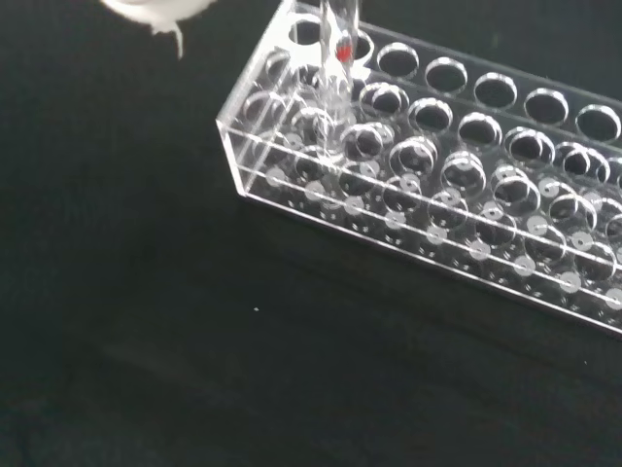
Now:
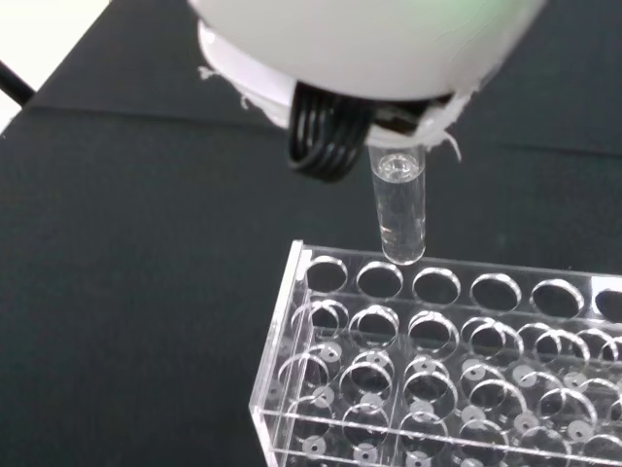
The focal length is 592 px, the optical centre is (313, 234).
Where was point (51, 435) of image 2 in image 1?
[71, 121]
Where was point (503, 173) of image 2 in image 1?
out of view
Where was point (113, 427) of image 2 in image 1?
[121, 126]
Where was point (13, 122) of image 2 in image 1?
out of view
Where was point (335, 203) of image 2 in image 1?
out of view
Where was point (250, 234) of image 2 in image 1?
out of view
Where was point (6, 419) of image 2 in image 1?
[36, 102]
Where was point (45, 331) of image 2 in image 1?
[74, 36]
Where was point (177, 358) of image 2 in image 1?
[181, 84]
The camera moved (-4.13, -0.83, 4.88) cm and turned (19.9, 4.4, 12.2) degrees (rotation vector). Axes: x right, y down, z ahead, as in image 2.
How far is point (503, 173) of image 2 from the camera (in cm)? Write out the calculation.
Match in image 1: out of view, so can't triangulate
Depth by eye ≈ 39.5 cm
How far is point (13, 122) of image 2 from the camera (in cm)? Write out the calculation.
Match in image 1: out of view, so can't triangulate
Depth by eye ≈ 45.7 cm
